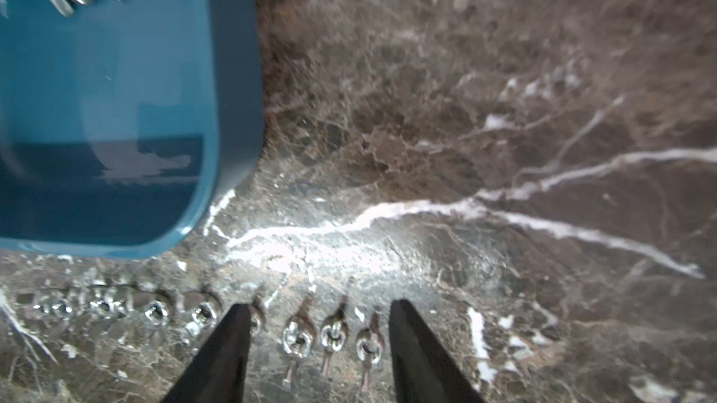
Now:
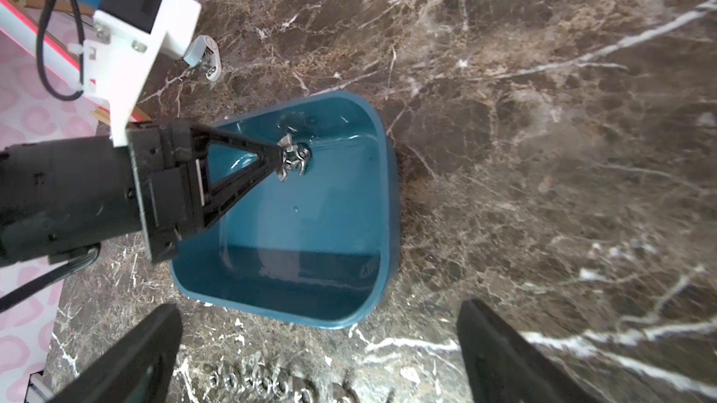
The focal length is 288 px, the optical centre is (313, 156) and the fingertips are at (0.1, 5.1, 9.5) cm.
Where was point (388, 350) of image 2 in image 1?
[253, 243]
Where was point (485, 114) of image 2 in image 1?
out of view
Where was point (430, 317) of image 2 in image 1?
[302, 198]
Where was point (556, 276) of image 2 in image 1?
[457, 128]
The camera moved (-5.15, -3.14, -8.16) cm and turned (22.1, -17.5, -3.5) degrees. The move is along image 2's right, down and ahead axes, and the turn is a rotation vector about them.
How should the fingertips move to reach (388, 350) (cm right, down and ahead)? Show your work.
In image 1: (253, 243)
Lens distortion: small
Without the rotation = (253, 243) rotated by (-22.1, 17.5, 3.5) degrees = (330, 383)
Shift in x = 330 - 388 = -58 px
Pixels from centre = 330 - 313 = 17 px
Depth = (focal length * move right - pixels from centre * move ahead) / shift = (288 * (-5.15) - 17 * (-8.16)) / (-58) = (-1483.2 - (-138.72)) / (-58) = -1344.48 / (-58) = 23.2 cm
Right of the camera: about 6.0 cm
Down from the camera: about 14.6 cm
From the fingertips = (right, down, depth) - fingertips = (6.0, 14.6, 23.2) - (0.1, 5.1, 9.5) = (5.9, 9.5, 13.7) cm
Would closing now pinch that exact spot? no
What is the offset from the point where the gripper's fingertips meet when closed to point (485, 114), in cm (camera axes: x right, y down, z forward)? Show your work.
In image 1: out of view, so can't triangulate
Depth: about 23.0 cm
Right of the camera: about 13.7 cm
Down from the camera: about -3.1 cm
From the fingertips = (right, down, depth) - fingertips = (13.7, -3.1, 23.0) - (0.1, 5.1, 9.5) = (13.6, -8.2, 13.5) cm
Would closing now pinch that exact spot? no
